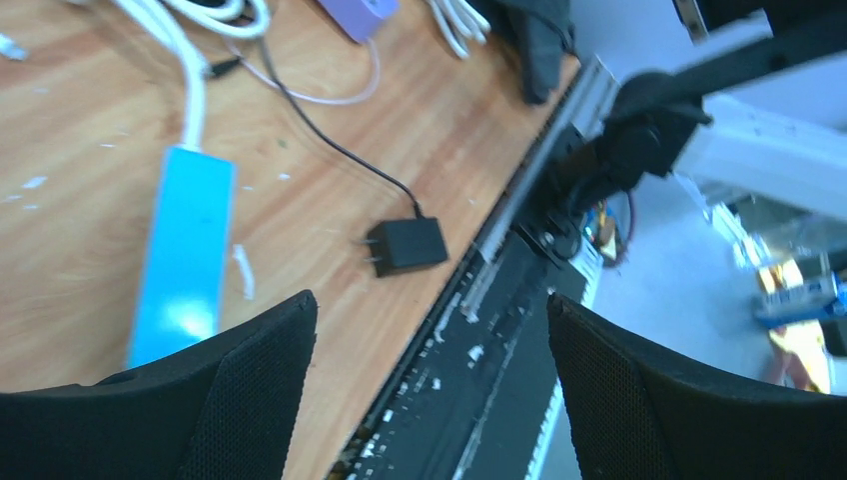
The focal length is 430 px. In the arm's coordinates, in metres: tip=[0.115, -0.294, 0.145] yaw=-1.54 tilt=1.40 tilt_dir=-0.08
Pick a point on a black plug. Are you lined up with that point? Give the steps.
Black plug: at (407, 244)
Where the gripper would land if it went straight down: (304, 367)
Gap right in the picture ≈ 0.050 m
Gap up in the picture ≈ 0.084 m
Picture right, in the arm's axes = (cos(yaw), sin(yaw)) = (cos(-1.54), sin(-1.54)) = (0.031, -1.000)
Picture up, in the arm's axes = (-sin(yaw), cos(yaw)) = (1.000, 0.031)
Move = gap right · picture right + gap up · picture up = 0.050 · (0.031, -1.000) + 0.084 · (1.000, 0.031) = (0.086, -0.047) m
Target = tip + move = (0.115, -0.294) + (0.086, -0.047) = (0.201, -0.341) m
Length of the move = √(0.086² + (-0.047)²) = 0.098 m
Lined up (within 0.02 m)? 0.098 ≥ 0.02, so no
